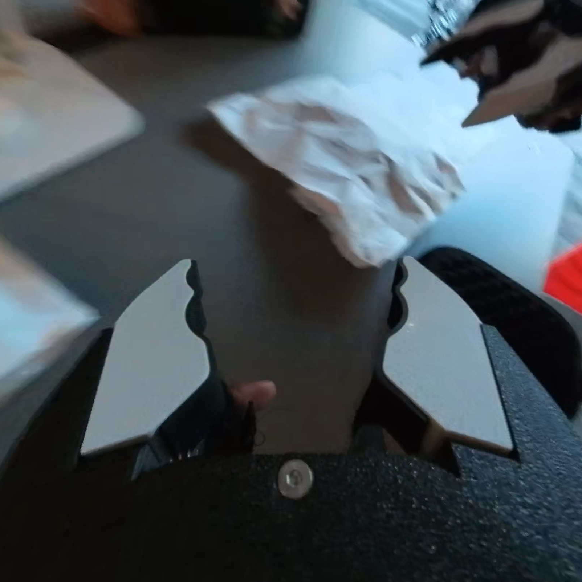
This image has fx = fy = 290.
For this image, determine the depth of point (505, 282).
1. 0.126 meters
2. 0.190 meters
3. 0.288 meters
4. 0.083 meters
3. 0.288 meters

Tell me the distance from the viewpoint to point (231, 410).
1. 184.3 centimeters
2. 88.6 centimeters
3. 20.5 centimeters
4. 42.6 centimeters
3. 20.5 centimeters

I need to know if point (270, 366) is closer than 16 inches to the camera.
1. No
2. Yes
2. Yes

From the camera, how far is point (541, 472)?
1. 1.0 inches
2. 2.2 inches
2. 2.2 inches

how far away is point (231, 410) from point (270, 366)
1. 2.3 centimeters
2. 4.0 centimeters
2. 4.0 centimeters

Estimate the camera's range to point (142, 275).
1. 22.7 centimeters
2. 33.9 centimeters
1. 22.7 centimeters

